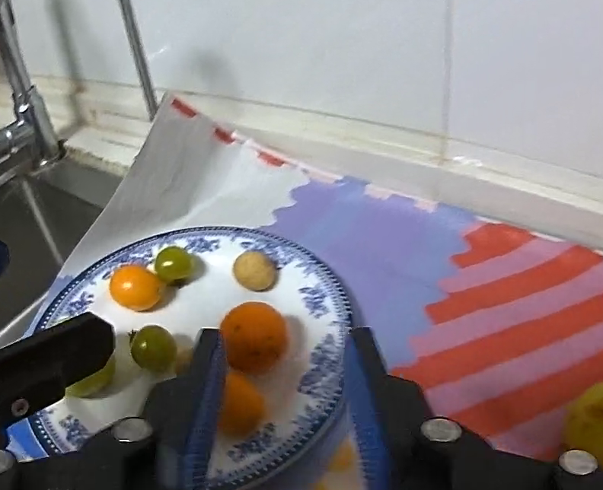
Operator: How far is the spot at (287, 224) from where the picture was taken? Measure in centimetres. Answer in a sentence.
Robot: In camera coordinates, the spot at (287, 224) has a depth of 38.5 centimetres.
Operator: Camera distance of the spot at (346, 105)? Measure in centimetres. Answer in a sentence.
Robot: Along the camera's viewing axis, the spot at (346, 105) is 38.3 centimetres out.
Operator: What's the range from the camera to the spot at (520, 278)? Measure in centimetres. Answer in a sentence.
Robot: The spot at (520, 278) appears at a camera distance of 31.1 centimetres.
